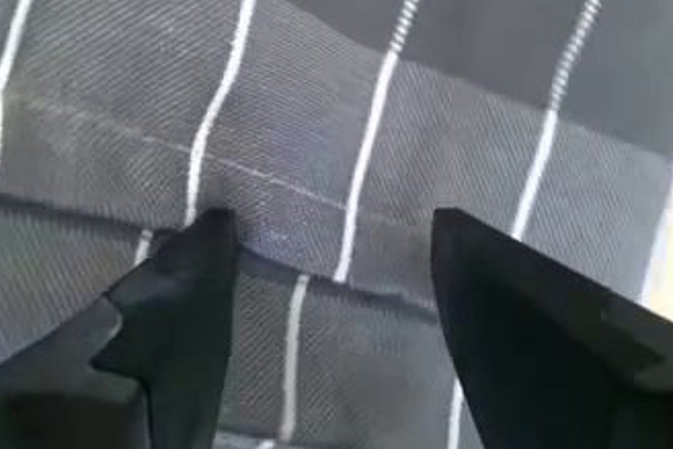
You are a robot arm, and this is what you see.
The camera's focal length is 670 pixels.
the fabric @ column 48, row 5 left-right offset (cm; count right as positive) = -4
